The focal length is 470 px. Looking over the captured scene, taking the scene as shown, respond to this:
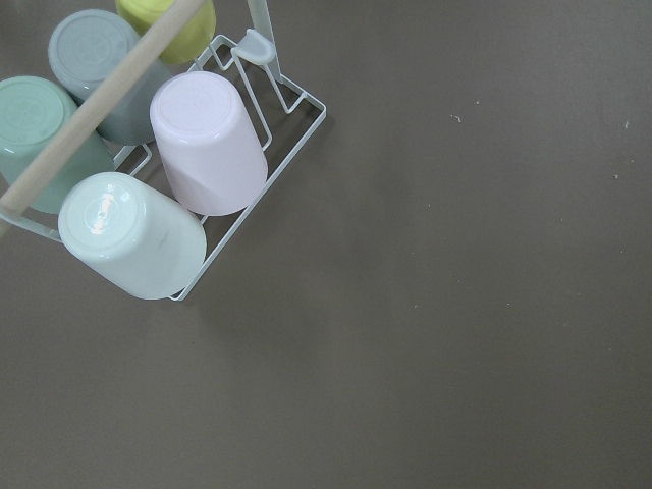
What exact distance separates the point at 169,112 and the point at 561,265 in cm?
36.2

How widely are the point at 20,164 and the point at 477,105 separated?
1.277 ft

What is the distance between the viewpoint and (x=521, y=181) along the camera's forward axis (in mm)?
453

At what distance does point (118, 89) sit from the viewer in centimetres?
28.6

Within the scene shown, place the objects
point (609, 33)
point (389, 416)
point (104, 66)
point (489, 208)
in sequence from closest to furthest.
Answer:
1. point (104, 66)
2. point (389, 416)
3. point (489, 208)
4. point (609, 33)

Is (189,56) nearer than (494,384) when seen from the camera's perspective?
Yes

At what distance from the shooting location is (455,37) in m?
0.477

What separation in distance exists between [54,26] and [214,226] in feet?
0.871

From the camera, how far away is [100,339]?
1.396 ft

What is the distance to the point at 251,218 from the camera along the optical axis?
44.5 cm

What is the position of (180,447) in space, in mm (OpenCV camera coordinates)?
(-126, 174, 411)

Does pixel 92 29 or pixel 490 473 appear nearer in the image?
pixel 92 29

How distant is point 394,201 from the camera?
449 millimetres

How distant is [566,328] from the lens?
430 millimetres

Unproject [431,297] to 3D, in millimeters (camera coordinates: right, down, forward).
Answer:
(96, 46, 434)

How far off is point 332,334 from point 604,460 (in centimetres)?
26.1

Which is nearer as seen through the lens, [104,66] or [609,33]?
[104,66]

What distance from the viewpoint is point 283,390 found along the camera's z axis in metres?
0.419

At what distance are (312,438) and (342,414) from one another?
0.034 meters

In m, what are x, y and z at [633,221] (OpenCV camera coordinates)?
(0.290, -0.024, 0.447)

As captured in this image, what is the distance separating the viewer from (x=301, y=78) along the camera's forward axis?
0.469m

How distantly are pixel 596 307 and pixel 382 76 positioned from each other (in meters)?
0.297

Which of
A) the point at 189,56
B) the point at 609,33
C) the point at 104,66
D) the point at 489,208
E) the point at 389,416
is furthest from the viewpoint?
the point at 609,33
